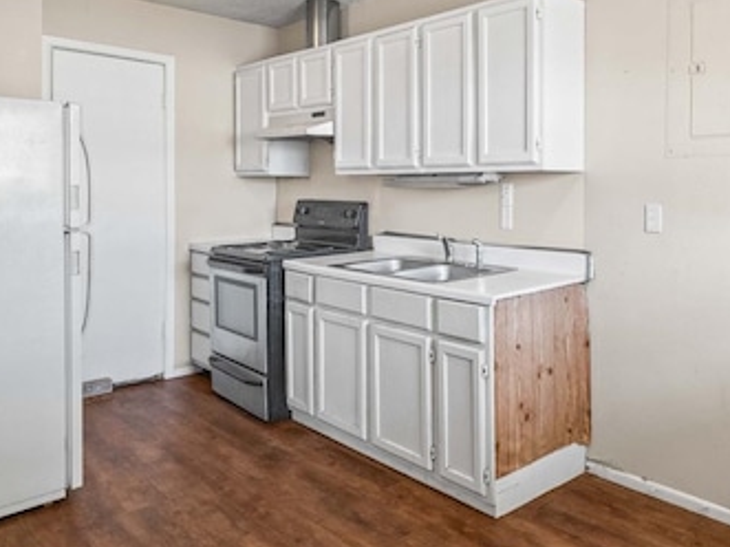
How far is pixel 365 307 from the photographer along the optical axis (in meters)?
3.13

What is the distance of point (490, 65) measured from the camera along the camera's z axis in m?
2.81

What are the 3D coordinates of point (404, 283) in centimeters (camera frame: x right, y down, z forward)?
(19, 4, 289)

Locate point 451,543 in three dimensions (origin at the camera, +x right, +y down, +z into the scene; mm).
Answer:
(336, 987, 2487)

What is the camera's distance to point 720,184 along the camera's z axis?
2.30 metres

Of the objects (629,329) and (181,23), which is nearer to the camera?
(629,329)

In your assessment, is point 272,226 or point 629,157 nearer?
point 629,157

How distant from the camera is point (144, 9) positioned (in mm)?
4423

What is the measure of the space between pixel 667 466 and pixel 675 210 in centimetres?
107

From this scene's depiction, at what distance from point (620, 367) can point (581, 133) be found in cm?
107

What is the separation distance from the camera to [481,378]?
8.39 ft

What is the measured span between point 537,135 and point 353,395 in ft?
4.97

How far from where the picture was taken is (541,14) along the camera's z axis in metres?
2.59

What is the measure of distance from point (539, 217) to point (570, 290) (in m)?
0.43

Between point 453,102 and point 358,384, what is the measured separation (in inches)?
55.9

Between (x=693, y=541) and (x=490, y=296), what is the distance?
46.3 inches

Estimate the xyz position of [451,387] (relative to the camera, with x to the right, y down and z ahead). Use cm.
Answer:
(37, 46, 272)

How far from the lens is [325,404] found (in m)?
3.46

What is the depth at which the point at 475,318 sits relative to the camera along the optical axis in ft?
8.37

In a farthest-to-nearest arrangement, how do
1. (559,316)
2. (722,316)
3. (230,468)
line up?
(230,468) → (559,316) → (722,316)

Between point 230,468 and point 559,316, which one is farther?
point 230,468

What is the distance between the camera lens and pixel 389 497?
2884 mm

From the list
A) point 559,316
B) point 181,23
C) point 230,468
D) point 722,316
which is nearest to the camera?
point 722,316
